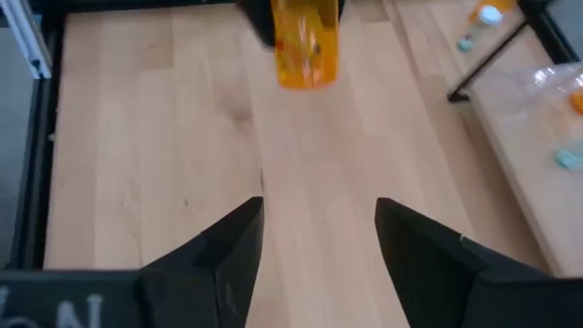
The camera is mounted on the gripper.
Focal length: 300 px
[request] In a camera coordinate system whose z axis points into the scene, would the yellowish bottle located at (304, 17) sit at a higher z than the white cap located at (490, 16)?
[reply] no
[request] To get the yellowish bottle located at (304, 17) sharp after focusing on the white cap located at (490, 16), would the focus have to move closer in?
[reply] yes
[request] In the horizontal range covered by the yellowish bottle located at (304, 17) and the white cap located at (490, 16), is the white cap located at (490, 16) at the left or right end?
[reply] right
[request] From the camera's viewpoint, would 'go right of the white cap located at (490, 16)' be a good hint for finding the yellowish bottle located at (304, 17)?
[reply] no
